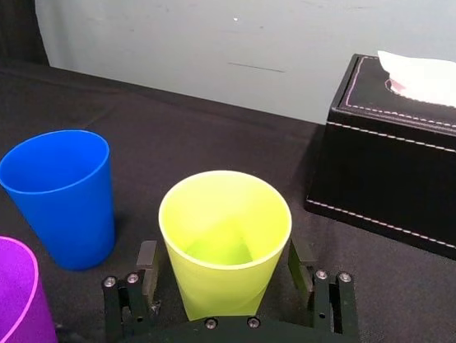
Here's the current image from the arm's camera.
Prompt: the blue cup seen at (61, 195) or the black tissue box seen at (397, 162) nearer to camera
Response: blue cup

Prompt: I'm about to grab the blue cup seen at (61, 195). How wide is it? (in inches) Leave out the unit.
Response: 2.3

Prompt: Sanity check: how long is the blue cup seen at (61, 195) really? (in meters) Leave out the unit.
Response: 0.092

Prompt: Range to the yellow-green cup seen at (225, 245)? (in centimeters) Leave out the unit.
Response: 18.9

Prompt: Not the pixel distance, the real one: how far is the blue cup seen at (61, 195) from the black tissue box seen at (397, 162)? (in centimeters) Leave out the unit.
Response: 20.8

